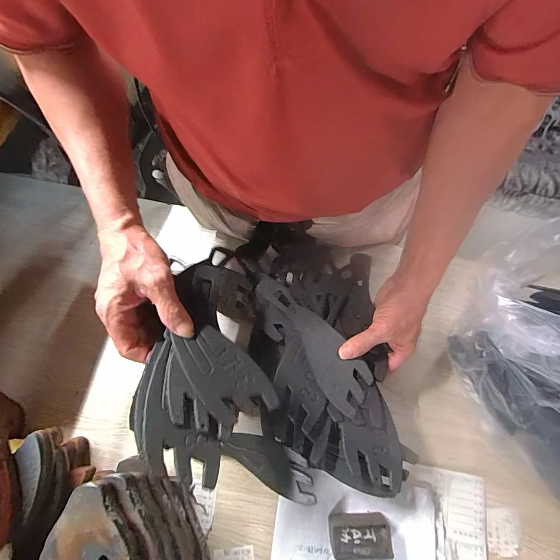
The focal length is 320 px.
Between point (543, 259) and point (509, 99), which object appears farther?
point (543, 259)

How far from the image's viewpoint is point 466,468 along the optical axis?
416 mm

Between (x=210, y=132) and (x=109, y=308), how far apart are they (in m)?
0.18

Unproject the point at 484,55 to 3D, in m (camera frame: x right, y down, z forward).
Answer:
(0.168, -0.185, 0.263)

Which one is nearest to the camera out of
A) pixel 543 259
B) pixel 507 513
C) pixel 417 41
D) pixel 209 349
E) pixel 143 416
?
pixel 417 41

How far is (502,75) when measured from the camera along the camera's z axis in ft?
0.88

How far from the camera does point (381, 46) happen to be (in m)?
0.19

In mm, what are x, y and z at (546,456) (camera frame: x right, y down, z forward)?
(286, 189, 343)

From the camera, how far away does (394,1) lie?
6.50 inches

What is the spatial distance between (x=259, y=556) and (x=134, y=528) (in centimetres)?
19.6

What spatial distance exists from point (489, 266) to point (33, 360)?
632 millimetres

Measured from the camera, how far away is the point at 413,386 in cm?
45.5

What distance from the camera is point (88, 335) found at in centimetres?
50.8

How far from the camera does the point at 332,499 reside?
0.41m

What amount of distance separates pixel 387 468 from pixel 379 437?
3.2 cm

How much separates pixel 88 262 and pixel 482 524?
66.0 cm

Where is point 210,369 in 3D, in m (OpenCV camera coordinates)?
(-0.066, 0.085, 0.306)

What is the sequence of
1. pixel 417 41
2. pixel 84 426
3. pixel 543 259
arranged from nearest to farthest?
pixel 417 41
pixel 543 259
pixel 84 426

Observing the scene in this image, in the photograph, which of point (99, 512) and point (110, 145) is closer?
point (99, 512)

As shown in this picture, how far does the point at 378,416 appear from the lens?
0.37 m

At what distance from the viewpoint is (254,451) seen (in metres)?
0.40

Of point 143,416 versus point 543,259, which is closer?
point 143,416

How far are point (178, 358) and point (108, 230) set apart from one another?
0.14 m
